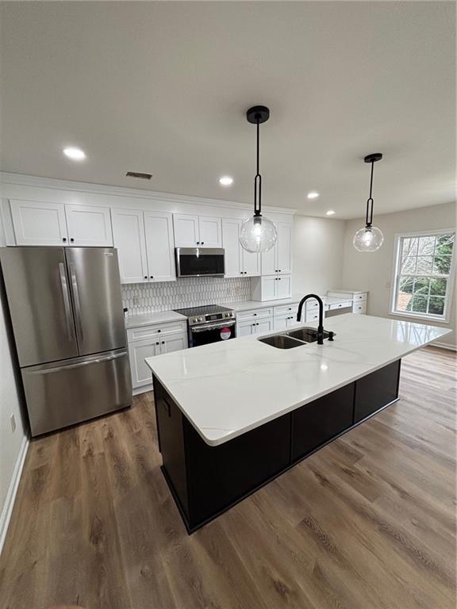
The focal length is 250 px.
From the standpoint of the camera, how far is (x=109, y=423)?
2.59m

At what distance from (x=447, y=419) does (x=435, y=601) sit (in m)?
1.82

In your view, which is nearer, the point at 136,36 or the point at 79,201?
the point at 136,36

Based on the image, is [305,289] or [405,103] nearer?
[405,103]

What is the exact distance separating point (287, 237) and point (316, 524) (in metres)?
3.90

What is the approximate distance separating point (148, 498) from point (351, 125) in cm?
293

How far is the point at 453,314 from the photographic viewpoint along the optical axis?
429 centimetres

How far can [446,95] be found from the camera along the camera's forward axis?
139cm

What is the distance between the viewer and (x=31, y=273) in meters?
2.19

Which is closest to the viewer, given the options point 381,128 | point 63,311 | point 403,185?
point 381,128

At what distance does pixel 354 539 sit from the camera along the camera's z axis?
1.42m

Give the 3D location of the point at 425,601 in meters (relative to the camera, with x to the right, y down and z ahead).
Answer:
(0.92, 1.39, 1.15)

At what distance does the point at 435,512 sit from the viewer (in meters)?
1.57

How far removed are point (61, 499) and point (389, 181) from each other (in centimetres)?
436

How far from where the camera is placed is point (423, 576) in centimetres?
124

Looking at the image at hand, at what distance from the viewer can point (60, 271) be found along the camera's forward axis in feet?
7.55

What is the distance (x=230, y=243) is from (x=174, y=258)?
941 mm

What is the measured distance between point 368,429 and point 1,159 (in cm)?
402

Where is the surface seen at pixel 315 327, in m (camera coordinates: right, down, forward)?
(0.87, 0.23, 2.45)

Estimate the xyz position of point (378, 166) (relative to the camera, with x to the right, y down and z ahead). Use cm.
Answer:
(150, -139, 246)

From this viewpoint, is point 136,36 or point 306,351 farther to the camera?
point 306,351

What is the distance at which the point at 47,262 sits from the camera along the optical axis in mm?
2240

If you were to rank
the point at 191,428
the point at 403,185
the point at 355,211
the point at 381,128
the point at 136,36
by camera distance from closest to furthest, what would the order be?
the point at 136,36
the point at 191,428
the point at 381,128
the point at 403,185
the point at 355,211
